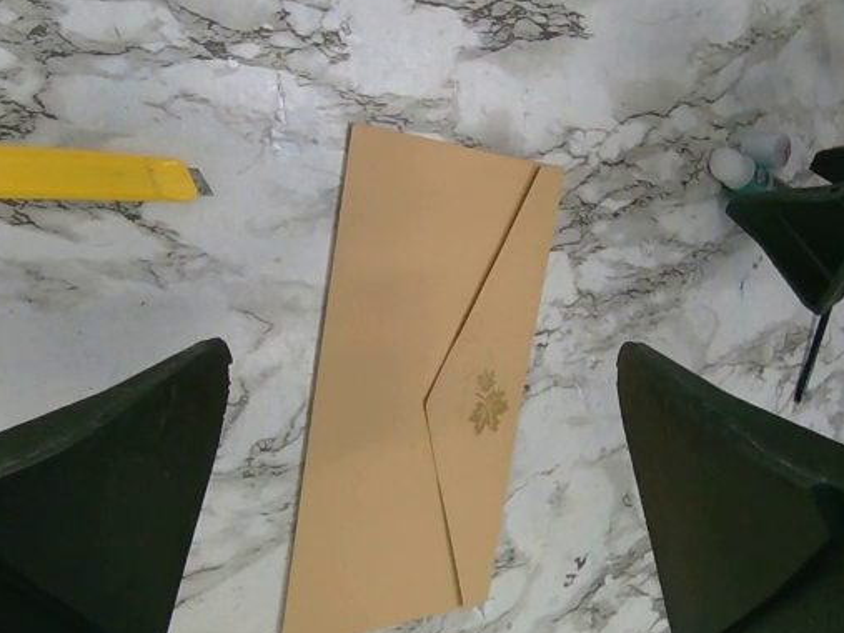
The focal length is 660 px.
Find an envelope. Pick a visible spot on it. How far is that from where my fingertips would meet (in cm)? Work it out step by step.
Where the fingertips would meet: pixel (422, 357), depth ~ 14.9 cm
Envelope: pixel (443, 237), depth ~ 27.8 cm
Ahead = object depth - fingertip depth = 27.8 - 14.9 = 12.9 cm
Right of the fingertips ~ 0.3 cm
Down from the fingertips ~ -3.5 cm
Straight-line distance = sqrt(ahead**2 + right**2 + down**2) = sqrt(12.9**2 + 0.3**2 + (-3.5)**2) = 13.4 cm
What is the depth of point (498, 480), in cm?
32.3
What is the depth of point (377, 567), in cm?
29.2
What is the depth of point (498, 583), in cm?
34.1
